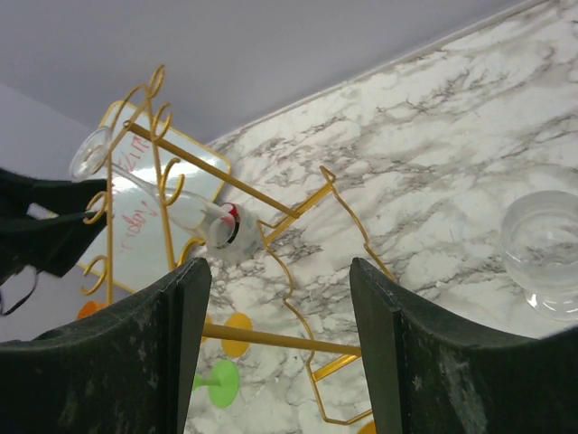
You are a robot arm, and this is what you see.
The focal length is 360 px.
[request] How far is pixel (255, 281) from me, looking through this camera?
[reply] 25.1 inches
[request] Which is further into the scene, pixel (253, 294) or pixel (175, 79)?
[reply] pixel (175, 79)
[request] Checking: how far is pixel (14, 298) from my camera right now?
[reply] 28.4 inches
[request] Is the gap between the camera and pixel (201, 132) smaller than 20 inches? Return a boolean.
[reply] false
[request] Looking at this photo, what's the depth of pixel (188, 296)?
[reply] 4.6 inches
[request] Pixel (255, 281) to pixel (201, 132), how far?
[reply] 17.8 inches
